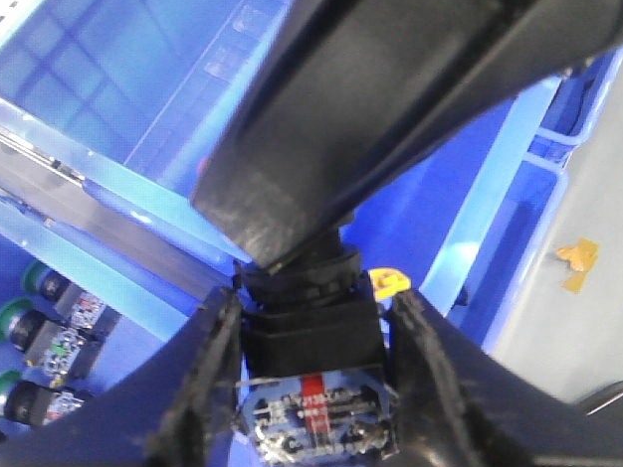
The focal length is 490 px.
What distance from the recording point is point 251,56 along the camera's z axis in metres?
0.469

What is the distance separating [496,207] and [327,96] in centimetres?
15.9

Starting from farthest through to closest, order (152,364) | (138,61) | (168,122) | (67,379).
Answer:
(168,122) > (138,61) > (67,379) > (152,364)

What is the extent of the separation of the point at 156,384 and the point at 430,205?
0.348 metres

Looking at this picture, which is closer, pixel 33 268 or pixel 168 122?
pixel 33 268

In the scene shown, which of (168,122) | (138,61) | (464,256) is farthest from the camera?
(168,122)

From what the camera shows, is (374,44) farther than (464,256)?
No

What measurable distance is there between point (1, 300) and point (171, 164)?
17.0 centimetres

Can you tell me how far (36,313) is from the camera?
38.7cm

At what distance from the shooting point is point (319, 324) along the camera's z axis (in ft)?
0.347

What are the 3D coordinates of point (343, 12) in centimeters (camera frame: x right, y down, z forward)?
(0.6, -4.0, 8.7)

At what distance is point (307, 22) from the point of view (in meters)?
0.090

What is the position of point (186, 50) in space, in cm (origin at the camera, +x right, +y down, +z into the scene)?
(-11.8, -17.3, 45.8)

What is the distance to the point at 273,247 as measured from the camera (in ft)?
0.352

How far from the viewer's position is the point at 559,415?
0.209 ft

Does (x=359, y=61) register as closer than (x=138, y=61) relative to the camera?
Yes

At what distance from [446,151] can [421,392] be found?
35.0 cm

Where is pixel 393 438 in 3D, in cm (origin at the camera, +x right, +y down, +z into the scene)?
(1.8, 4.5, 11.1)

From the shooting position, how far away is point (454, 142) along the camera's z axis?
16.31 inches

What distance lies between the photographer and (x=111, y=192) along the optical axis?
11.08 inches

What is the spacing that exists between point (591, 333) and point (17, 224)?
1.004m

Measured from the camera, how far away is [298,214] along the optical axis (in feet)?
0.337
